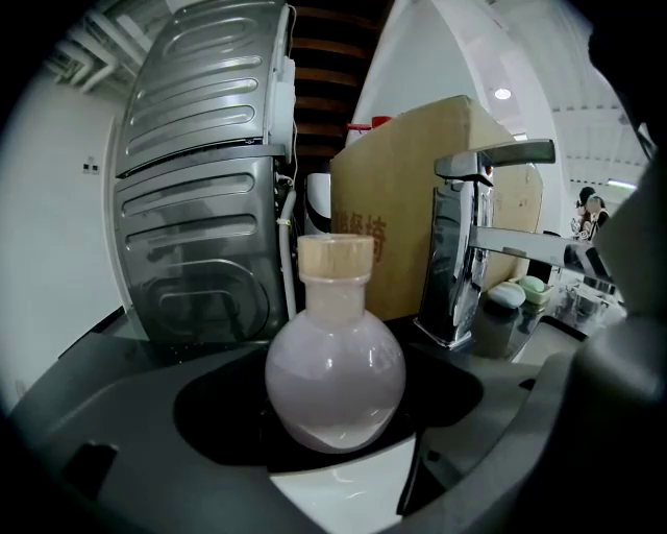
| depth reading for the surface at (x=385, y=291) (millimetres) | 303 |
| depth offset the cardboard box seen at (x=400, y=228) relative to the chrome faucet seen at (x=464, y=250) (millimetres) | 141 |
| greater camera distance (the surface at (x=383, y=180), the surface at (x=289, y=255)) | surface at (x=289, y=255) |
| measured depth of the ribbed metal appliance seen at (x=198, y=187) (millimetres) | 267 |
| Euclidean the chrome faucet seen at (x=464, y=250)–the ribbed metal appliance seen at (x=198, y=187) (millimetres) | 468 |
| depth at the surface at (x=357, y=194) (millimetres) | 354 |
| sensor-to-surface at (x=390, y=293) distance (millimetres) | 290 |
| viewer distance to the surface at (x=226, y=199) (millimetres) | 295 |
